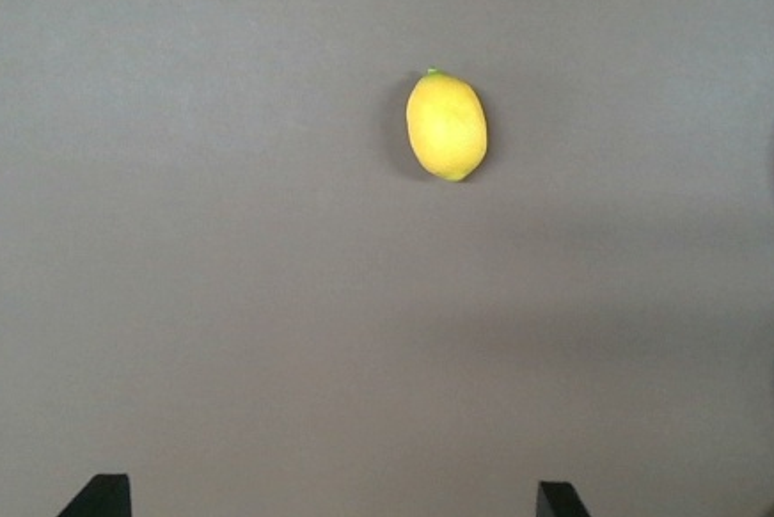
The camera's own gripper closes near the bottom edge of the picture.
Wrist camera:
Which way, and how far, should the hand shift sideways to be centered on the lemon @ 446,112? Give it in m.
About 0.063 m to the right, I think.

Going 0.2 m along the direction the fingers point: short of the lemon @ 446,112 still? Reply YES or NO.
YES.

